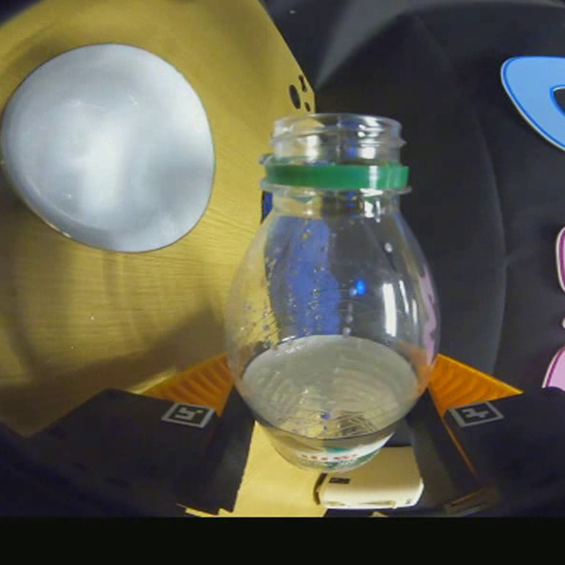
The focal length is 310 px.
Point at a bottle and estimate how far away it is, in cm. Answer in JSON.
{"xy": [330, 300], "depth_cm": 7.9}
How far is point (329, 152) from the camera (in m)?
0.074
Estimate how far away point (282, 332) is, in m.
0.082
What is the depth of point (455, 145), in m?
0.480
